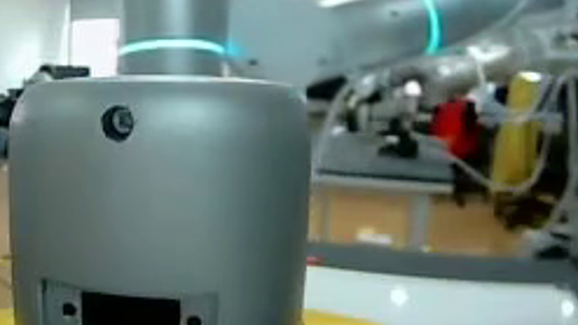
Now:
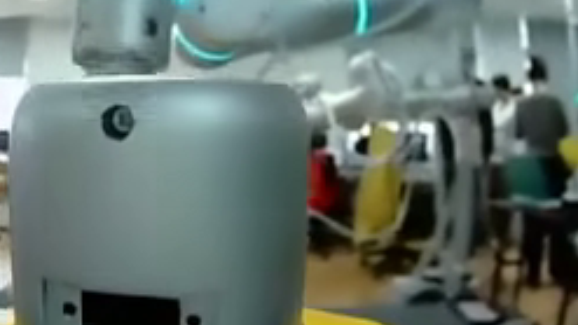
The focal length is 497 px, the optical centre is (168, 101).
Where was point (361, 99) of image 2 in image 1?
[506, 58]
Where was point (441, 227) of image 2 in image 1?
[572, 185]
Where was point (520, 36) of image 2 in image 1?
out of view
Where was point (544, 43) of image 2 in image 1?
out of view
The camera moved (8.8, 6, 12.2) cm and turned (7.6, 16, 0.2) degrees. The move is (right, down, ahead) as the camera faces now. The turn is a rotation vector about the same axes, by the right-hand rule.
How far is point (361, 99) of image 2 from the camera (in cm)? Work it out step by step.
Same point in image 1: (506, 58)
Lens distortion: too large to triangulate
Estimated depth ≈ 140.5 cm
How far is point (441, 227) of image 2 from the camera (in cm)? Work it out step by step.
Same point in image 1: (572, 185)
Lens distortion: too large to triangulate
Estimated depth ≈ 193.7 cm
